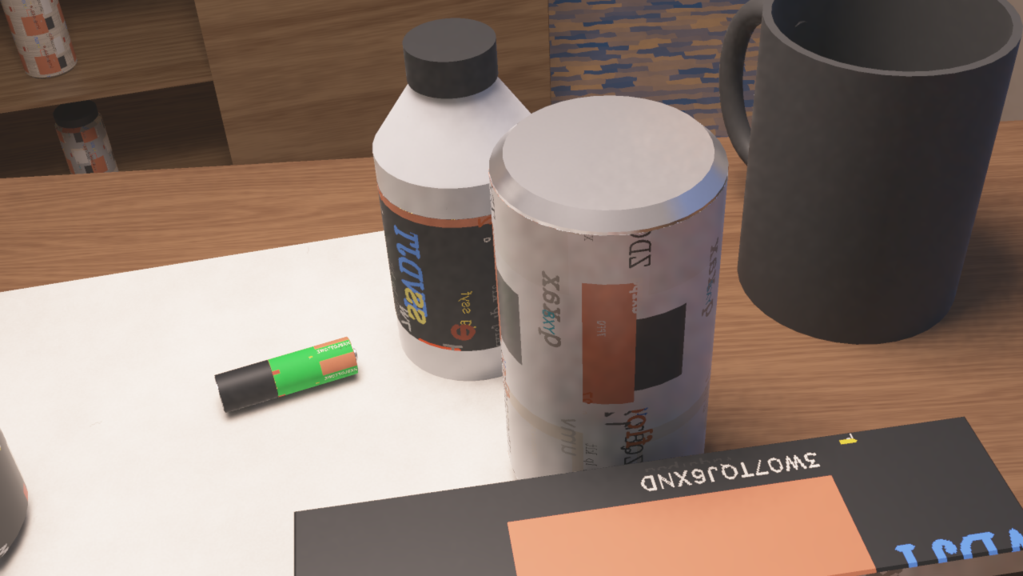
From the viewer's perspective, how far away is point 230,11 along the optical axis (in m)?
1.410

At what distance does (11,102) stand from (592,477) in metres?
1.312

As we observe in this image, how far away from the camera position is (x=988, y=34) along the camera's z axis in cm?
40.8

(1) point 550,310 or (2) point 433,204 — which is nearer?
(1) point 550,310

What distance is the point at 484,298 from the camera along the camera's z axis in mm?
401

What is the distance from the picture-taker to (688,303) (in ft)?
1.047

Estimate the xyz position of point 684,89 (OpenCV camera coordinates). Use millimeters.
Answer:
(273, -314, 1826)

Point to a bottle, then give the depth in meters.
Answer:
[445, 198], 0.373 meters

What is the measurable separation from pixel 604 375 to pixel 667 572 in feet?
0.185

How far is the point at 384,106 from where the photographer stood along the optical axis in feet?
5.049

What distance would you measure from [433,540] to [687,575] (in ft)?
0.228

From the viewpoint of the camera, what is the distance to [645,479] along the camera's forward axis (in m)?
0.332

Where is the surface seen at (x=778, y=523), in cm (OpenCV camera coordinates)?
(7.3, 6.5, 31.8)

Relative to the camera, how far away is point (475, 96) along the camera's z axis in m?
0.370

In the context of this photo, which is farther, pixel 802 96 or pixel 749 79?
pixel 749 79

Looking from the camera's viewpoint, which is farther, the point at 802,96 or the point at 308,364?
the point at 308,364

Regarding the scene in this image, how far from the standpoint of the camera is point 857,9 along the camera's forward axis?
0.436m

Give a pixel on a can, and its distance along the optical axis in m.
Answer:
[606, 282], 0.305 m

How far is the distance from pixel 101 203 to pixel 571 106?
28.3cm
